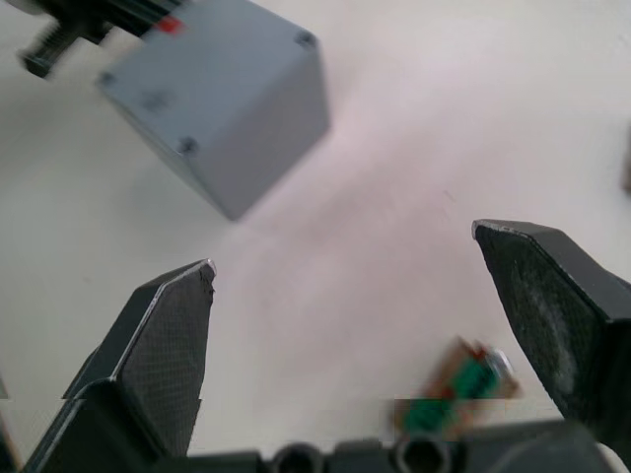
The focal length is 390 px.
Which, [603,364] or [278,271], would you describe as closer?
[603,364]

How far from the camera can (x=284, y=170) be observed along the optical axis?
0.639ft

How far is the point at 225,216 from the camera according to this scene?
189 millimetres

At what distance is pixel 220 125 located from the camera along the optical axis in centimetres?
14.3

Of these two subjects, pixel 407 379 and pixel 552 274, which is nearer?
pixel 552 274

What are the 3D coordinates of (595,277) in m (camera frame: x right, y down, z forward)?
(0.048, 0.007, 0.065)

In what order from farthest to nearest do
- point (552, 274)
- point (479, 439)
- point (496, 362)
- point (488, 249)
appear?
point (496, 362) → point (488, 249) → point (552, 274) → point (479, 439)

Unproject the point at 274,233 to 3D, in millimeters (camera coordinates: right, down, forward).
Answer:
(-20, 0, 184)

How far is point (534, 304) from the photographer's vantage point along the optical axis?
3.04 inches

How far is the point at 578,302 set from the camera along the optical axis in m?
0.063

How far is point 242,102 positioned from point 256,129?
1.5 centimetres

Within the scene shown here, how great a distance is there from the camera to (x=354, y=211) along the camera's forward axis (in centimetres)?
18.5

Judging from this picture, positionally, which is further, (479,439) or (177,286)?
(177,286)

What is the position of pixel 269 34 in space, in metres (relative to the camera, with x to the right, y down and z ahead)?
(-0.019, -0.082, 0.157)

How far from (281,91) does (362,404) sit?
0.415ft

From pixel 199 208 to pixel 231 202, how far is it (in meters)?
0.024

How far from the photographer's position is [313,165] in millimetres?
198

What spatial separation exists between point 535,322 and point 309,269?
0.108m

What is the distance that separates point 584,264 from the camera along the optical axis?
6.8 centimetres

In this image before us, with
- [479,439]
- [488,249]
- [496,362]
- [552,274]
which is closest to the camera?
[479,439]

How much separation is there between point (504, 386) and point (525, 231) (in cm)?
8.2

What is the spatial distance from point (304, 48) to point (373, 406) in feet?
0.467

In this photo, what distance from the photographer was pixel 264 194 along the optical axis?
193 millimetres
